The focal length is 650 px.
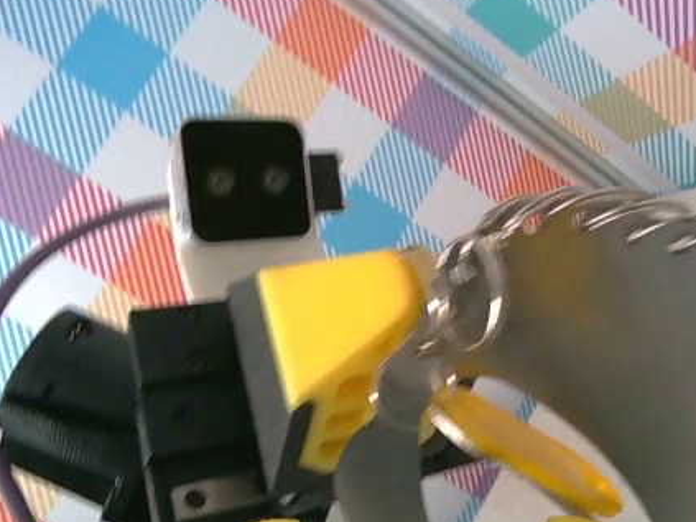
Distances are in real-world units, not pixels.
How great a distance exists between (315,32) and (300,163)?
65.8 cm

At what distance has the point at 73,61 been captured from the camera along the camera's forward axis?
0.776 m

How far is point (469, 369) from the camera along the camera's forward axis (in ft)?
0.467

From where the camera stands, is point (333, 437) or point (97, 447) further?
point (97, 447)

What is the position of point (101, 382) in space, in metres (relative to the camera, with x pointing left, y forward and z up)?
(0.092, 0.249, -0.046)

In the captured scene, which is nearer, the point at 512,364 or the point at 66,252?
the point at 512,364

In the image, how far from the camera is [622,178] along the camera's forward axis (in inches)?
34.23

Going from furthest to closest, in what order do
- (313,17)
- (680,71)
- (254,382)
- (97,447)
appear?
(313,17) → (680,71) → (97,447) → (254,382)

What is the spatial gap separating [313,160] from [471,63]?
2.187ft

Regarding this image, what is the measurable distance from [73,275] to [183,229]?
0.601 m

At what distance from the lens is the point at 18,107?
2.499 feet

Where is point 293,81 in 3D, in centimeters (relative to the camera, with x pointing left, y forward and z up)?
(6.5, 82.3, 22.0)

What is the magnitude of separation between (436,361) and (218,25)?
2.475 feet

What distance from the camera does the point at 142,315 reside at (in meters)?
0.193

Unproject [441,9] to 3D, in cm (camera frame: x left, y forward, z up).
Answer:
(-11.4, 79.2, 30.2)

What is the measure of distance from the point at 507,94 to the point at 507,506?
0.518 meters

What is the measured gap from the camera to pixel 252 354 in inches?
6.49

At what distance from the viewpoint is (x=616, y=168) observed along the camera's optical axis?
0.867 m

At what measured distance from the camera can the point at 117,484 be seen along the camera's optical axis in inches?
10.01

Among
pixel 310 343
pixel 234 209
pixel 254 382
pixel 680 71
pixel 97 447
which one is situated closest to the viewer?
pixel 310 343

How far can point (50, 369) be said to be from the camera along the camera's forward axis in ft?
0.809

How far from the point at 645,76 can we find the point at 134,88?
573 millimetres

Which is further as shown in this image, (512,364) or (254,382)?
(254,382)
